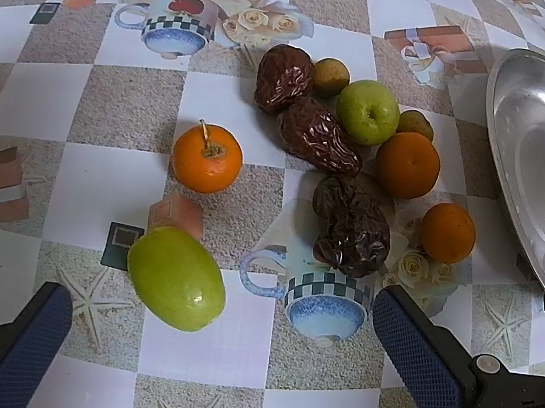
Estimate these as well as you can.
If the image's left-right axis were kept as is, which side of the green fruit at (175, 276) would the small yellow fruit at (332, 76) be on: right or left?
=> right
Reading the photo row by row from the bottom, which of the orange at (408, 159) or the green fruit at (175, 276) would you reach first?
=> the green fruit
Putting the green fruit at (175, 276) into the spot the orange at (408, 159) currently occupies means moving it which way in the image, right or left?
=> right
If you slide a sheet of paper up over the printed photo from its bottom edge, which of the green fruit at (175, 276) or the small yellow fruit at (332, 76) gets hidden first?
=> the green fruit
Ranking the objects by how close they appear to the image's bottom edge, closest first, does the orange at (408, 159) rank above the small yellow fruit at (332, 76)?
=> yes
